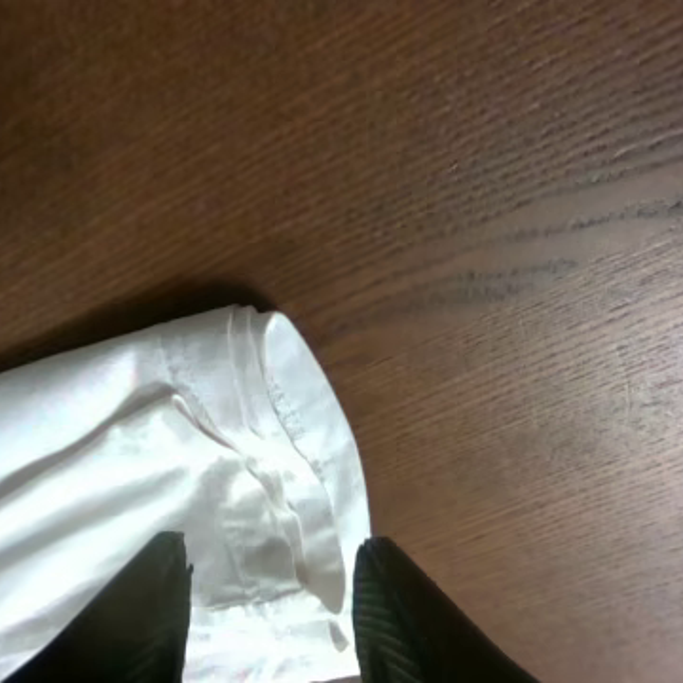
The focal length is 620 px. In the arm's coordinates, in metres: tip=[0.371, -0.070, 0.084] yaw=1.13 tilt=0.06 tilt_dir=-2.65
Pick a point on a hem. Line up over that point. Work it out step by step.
Hem: pixel (295, 437)
Where the gripper would land: (285, 349)
Error right in the picture ~ 0.003 m
Error up in the picture ~ -0.026 m
Picture right, in the arm's axes = (cos(yaw), sin(yaw)) = (cos(1.13), sin(1.13)) = (0.427, 0.904)
Picture up, in the arm's axes = (-sin(yaw), cos(yaw)) = (-0.904, 0.427)
Move = error right * picture right + error up * picture up = 0.003 * (0.427, 0.904) + (-0.026) * (-0.904, 0.427) = (0.025, -0.008) m
New position = tip + move = (0.371, -0.070) + (0.025, -0.008) = (0.396, -0.078) m
Length of the move = sqrt(0.025**2 + (-0.008)**2) = 0.026 m
Lined up already (within 0.02 m)? 0.026 >= 0.02, so no
